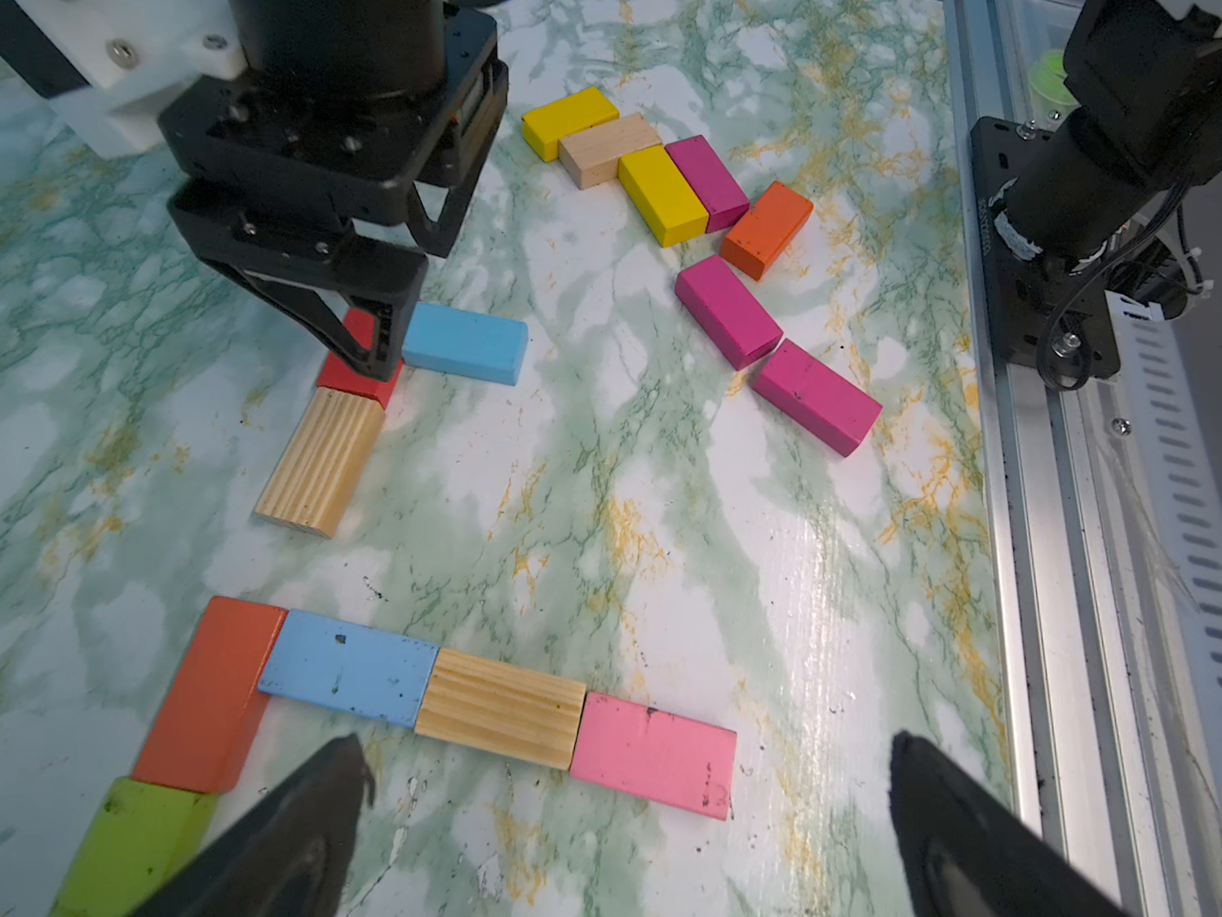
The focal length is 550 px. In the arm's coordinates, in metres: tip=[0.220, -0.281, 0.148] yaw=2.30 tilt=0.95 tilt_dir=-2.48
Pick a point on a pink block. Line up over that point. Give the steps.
Pink block: at (648, 754)
Going straight down, the gripper lands at: (589, 762)
Error right in the picture ≈ 0.023 m
Error up in the picture ≈ 0.003 m
Picture right, in the arm's axes = (cos(yaw), sin(yaw)) = (cos(2.30), sin(2.30)) = (-0.666, 0.746)
Picture up, in the arm's axes = (-sin(yaw), cos(yaw)) = (-0.746, -0.666)
Move = error right * picture right + error up * picture up = 0.023 * (-0.666, 0.746) + 0.003 * (-0.746, -0.666) = (-0.018, 0.015) m
New position = tip + move = (0.220, -0.281) + (-0.018, 0.015) = (0.202, -0.266) m
Distance to move = sqrt((-0.018)^2 + 0.015^2) = 0.023 m
Lined up to begin with (within 0.02 m)? 0.023 >= 0.02, so no
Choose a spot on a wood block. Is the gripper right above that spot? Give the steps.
Wood block: at (506, 709)
Going straight down, the gripper lands at: (589, 762)
Error right in the picture ≈ -0.031 m
Error up in the picture ≈ 0.017 m
Picture right, in the arm's axes = (cos(yaw), sin(yaw)) = (cos(2.30), sin(2.30)) = (-0.666, 0.746)
Picture up, in the arm's axes = (-sin(yaw), cos(yaw)) = (-0.746, -0.666)
Move = error right * picture right + error up * picture up = -0.031 * (-0.666, 0.746) + 0.017 * (-0.746, -0.666) = (0.008, -0.034) m
New position = tip + move = (0.220, -0.281) + (0.008, -0.034) = (0.228, -0.315) m
Distance to move = sqrt(0.008^2 + (-0.034)^2) = 0.035 m
Lined up (within 0.02 m)? 0.035 >= 0.02, so no
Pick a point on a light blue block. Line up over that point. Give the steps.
Light blue block: at (354, 668)
Going straight down, the gripper lands at: (589, 762)
Error right in the picture ≈ -0.090 m
Error up in the picture ≈ 0.030 m
Picture right, in the arm's axes = (cos(yaw), sin(yaw)) = (cos(2.30), sin(2.30)) = (-0.666, 0.746)
Picture up, in the arm's axes = (-sin(yaw), cos(yaw)) = (-0.746, -0.666)
Move = error right * picture right + error up * picture up = -0.090 * (-0.666, 0.746) + 0.030 * (-0.746, -0.666) = (0.038, -0.087) m
New position = tip + move = (0.220, -0.281) + (0.038, -0.087) = (0.258, -0.368) m
Distance to move = sqrt(0.038^2 + (-0.087)^2) = 0.095 m
Lined up to begin with (within 0.02 m)? 0.095 >= 0.02, so no
